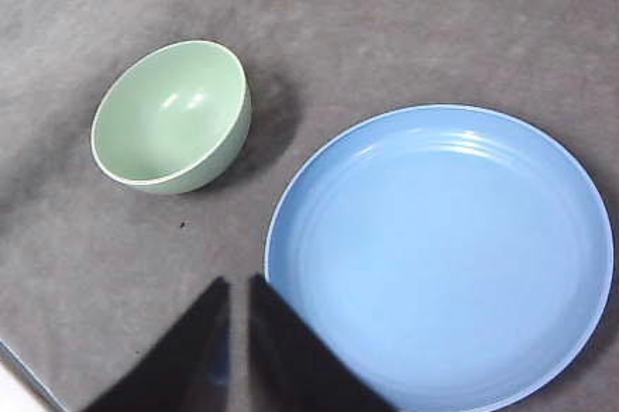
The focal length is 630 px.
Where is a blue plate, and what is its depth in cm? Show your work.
Pixel: (440, 246)
Endpoints: (336, 137), (564, 365)
Size in pixels = √((564 − 336)² + (365 − 137)²) = 322 px
Actual size ≈ 19.2 cm
Depth = focal length × actual size / size in pixels = 630 × 19.2 / 322 = 37.6 cm
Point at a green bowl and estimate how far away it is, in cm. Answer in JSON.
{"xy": [171, 126], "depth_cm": 55.0}
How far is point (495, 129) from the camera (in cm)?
40.4
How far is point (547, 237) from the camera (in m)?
0.371
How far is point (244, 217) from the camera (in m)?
0.467
